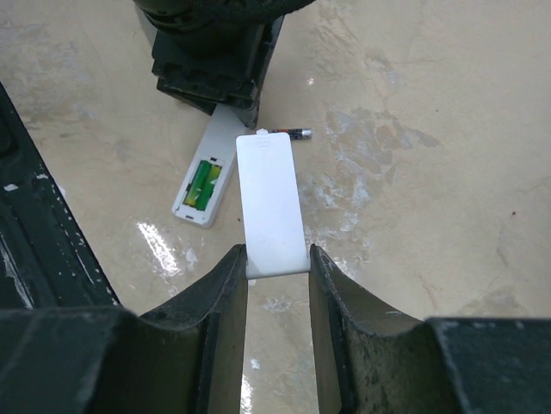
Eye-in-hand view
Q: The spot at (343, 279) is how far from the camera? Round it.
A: 10 centimeters
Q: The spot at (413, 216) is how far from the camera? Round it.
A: 32 centimeters
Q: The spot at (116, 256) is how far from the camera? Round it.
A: 31 centimeters
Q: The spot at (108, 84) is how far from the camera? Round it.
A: 35 centimeters
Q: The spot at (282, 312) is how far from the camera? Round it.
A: 30 centimeters
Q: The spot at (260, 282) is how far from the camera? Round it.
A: 30 centimeters
